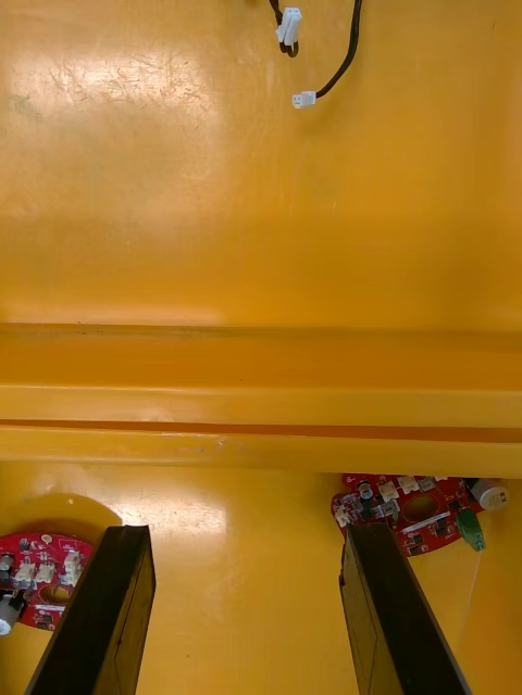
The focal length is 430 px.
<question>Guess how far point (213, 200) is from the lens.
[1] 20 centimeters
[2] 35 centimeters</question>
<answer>1</answer>
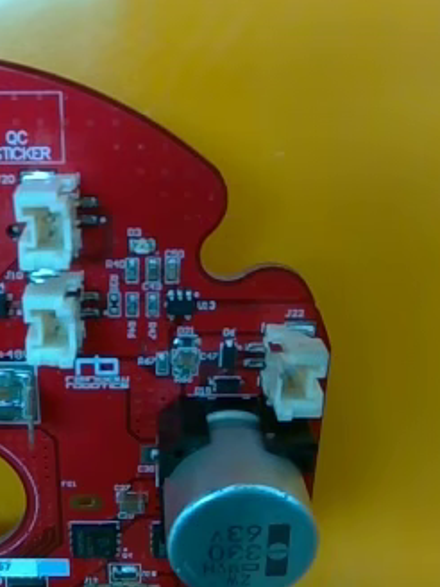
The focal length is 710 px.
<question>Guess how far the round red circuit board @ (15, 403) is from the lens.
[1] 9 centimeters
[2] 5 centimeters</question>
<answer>1</answer>
